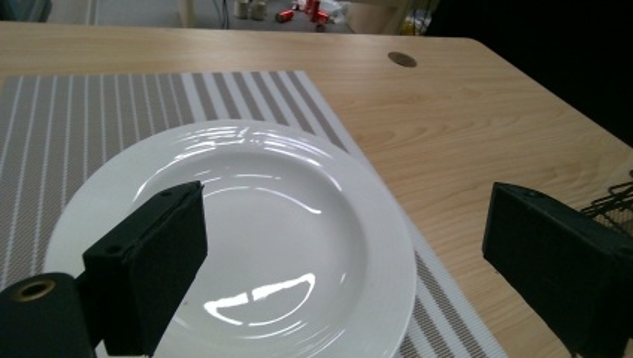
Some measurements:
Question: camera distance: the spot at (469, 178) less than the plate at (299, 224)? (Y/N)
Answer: N.

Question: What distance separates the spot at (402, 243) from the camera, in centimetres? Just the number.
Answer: 22.4

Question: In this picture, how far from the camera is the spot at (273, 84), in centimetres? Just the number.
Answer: 38.2

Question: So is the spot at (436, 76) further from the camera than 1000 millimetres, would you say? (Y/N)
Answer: N.

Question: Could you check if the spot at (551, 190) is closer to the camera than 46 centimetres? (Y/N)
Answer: Y.

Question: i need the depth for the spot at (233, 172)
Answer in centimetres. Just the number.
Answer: 25.9

